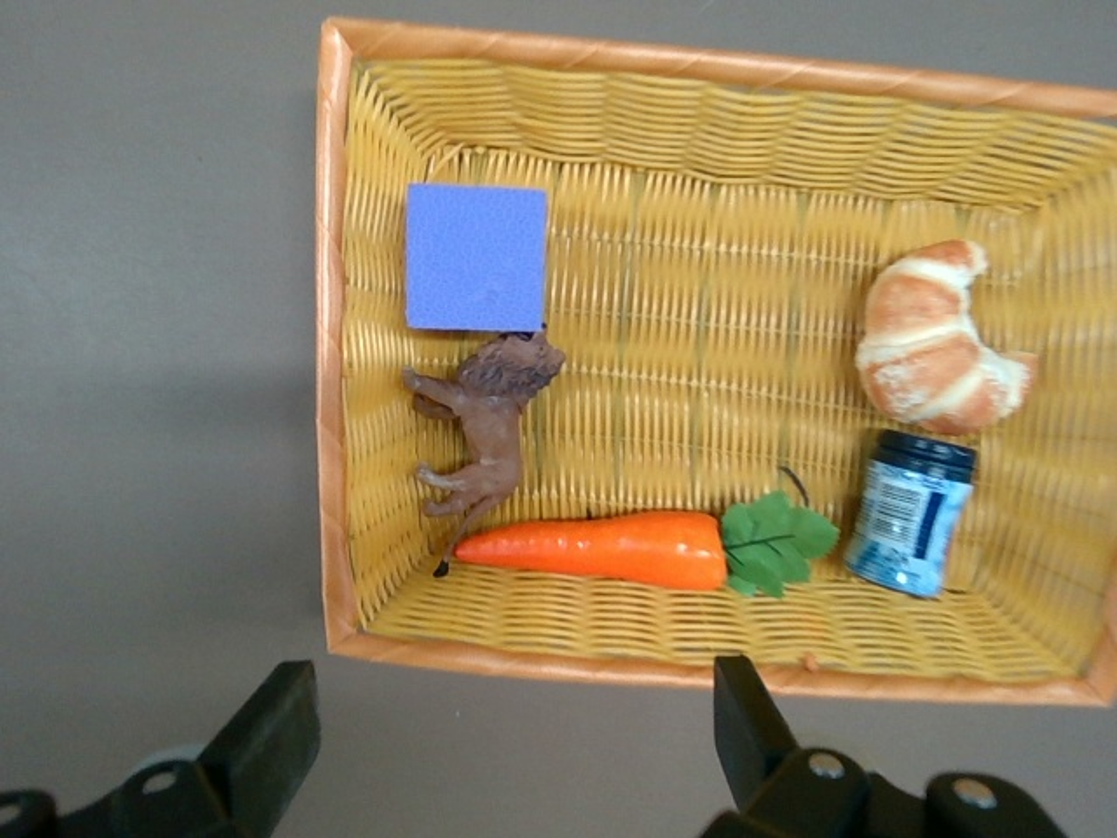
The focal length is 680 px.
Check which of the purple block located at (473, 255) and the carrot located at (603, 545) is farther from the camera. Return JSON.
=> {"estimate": "carrot"}
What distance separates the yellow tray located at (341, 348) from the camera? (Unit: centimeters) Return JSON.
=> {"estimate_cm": 30.0}
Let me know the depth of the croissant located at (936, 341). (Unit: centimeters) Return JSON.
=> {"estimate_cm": 32.2}
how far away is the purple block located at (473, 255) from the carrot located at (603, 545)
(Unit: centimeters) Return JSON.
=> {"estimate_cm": 16.0}
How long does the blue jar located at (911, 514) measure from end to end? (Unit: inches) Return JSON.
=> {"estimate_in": 3.0}
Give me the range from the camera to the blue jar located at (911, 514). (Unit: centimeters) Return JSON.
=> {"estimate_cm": 33.5}
